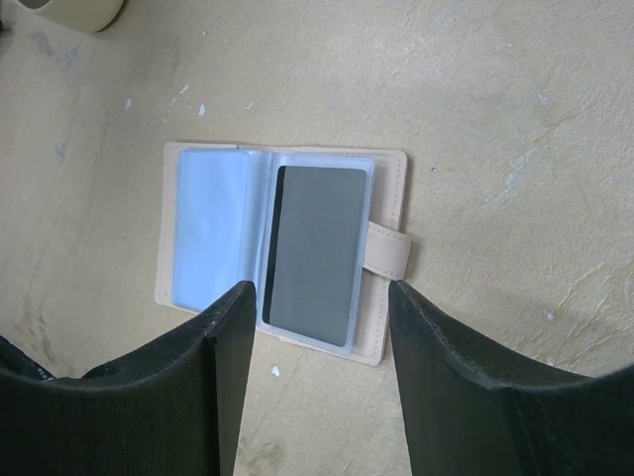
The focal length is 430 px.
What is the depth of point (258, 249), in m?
0.238
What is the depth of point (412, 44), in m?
0.204
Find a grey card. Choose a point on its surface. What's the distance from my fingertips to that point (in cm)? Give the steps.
Where the fingertips would meet: pixel (321, 289), depth ≈ 15.0 cm
Grey card: pixel (316, 253), depth ≈ 21.7 cm
Ahead = object depth - fingertip depth = 21.7 - 15.0 = 6.7 cm
Right of the fingertips ≈ -0.3 cm
Down from the fingertips ≈ -1.1 cm
Straight-line distance = √(ahead² + right² + down²) = √(6.7² + (-0.3)² + (-1.1)²) = 6.8 cm
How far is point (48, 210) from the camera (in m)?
0.348
